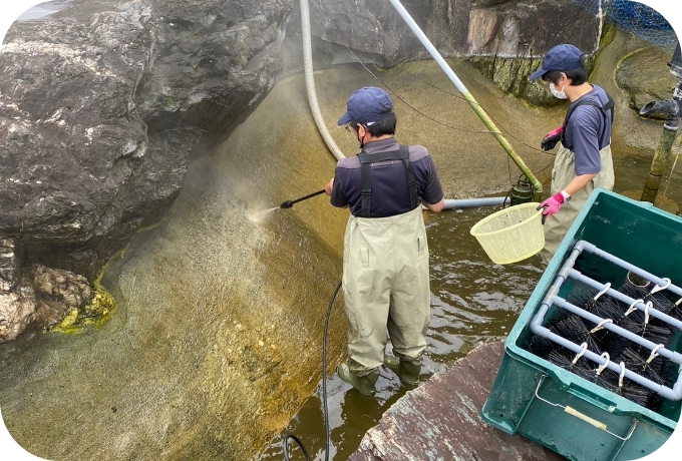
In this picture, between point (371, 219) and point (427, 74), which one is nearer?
point (371, 219)

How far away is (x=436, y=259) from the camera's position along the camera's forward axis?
566 cm

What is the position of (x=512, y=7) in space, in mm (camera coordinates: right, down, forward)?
(2307, -3010, 7344)

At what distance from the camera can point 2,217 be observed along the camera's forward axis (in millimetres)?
3297

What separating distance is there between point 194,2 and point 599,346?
147 inches

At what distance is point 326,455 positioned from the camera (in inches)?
144

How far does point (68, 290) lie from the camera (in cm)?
379

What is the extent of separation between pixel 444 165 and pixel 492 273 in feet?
6.09

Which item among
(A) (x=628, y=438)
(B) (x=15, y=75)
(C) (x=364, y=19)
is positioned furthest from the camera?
(C) (x=364, y=19)

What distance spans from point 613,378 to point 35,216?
3.37 meters

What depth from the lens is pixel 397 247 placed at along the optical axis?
3572mm

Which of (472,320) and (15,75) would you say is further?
(472,320)

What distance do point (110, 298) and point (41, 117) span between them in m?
1.35

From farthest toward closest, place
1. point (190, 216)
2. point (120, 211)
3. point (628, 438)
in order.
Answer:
point (190, 216), point (120, 211), point (628, 438)

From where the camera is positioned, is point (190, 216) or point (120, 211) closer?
point (120, 211)

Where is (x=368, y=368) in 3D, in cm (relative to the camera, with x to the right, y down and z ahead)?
(20, 102, 402)

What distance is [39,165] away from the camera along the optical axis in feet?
11.1

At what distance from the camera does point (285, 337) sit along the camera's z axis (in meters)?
4.43

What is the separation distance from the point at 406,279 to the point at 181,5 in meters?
2.72

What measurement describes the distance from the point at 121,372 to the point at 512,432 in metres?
2.58

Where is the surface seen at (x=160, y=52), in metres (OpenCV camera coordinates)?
(-1.38, -1.36, 4.17)

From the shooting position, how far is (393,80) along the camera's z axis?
7086 mm

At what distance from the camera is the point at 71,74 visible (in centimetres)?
348
